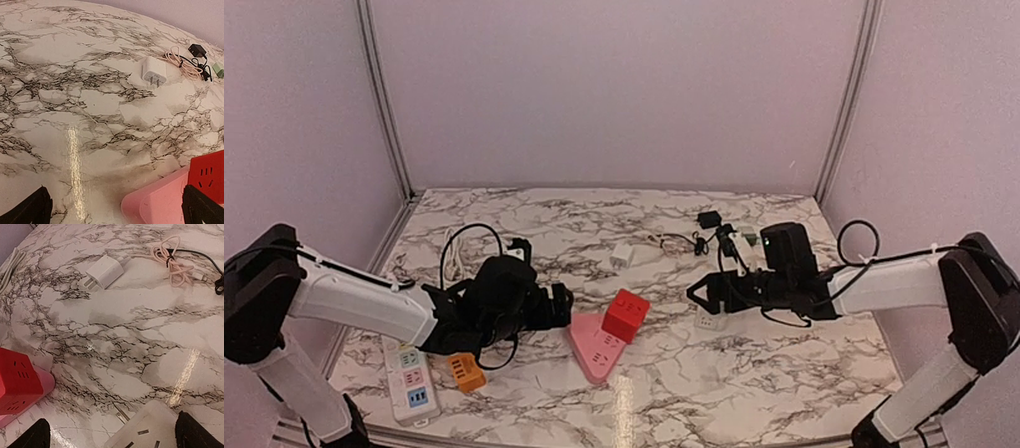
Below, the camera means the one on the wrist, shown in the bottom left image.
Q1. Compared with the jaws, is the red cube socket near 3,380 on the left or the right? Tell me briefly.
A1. To grasp the red cube socket near 3,380, the jaws have to slide left.

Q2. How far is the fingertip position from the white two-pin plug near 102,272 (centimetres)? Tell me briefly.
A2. Measured at the fingertips, my distance to the white two-pin plug near 102,272 is 20.5 centimetres.

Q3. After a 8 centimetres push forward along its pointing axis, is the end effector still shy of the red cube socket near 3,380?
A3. no

